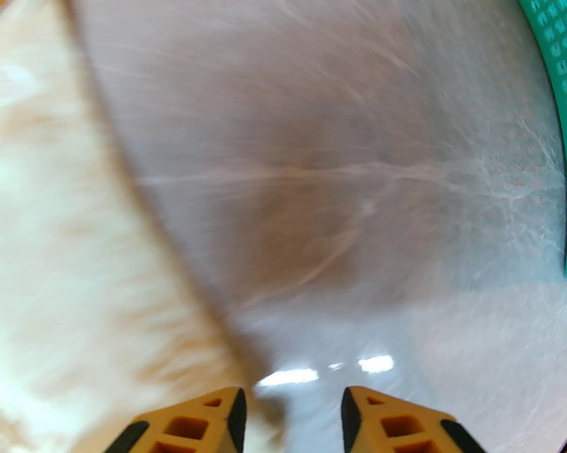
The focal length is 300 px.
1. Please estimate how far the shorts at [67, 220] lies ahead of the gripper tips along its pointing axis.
1.7 in
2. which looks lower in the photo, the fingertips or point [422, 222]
The fingertips
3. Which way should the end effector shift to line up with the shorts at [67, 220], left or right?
Left
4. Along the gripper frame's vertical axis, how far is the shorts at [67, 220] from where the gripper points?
1.7 in up
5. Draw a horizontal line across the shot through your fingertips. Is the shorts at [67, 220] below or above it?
Above
